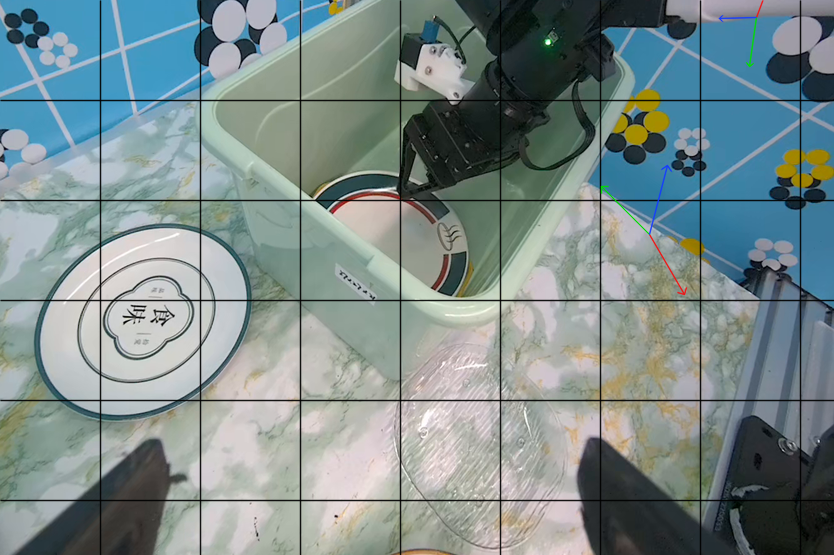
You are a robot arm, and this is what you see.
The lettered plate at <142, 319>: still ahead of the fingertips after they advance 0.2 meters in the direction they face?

Yes

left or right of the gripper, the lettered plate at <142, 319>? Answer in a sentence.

The side of the gripper that the lettered plate at <142, 319> is on is the left.

